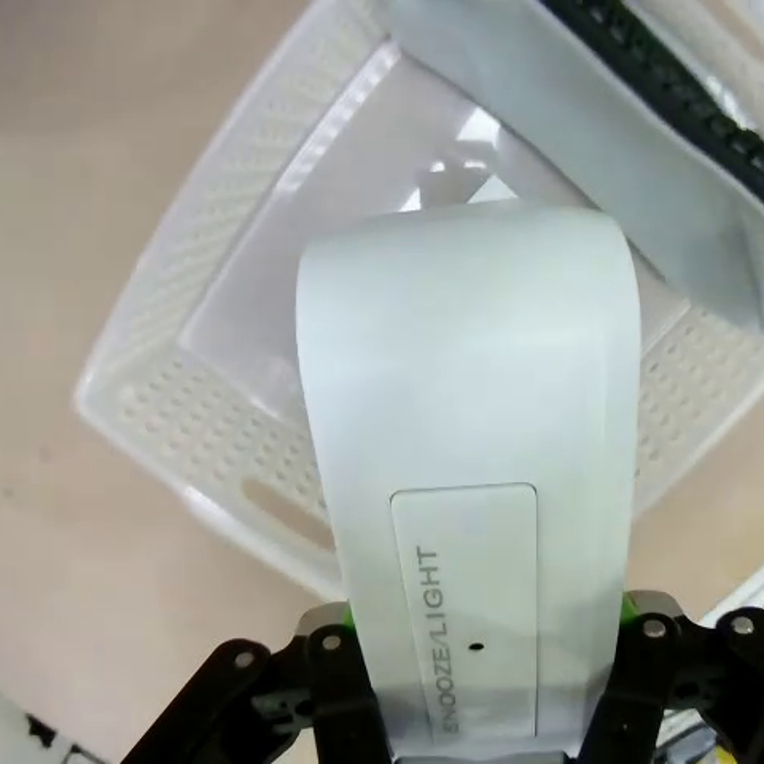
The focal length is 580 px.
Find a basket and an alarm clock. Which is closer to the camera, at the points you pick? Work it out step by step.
Basket: at (198, 304), depth: about 27.0 cm
Alarm clock: at (468, 400), depth: about 7.6 cm
Depths: 7.6 < 27.0
Answer: alarm clock
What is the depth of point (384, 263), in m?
0.078
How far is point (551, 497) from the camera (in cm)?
8.1
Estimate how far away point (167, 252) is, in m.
0.196
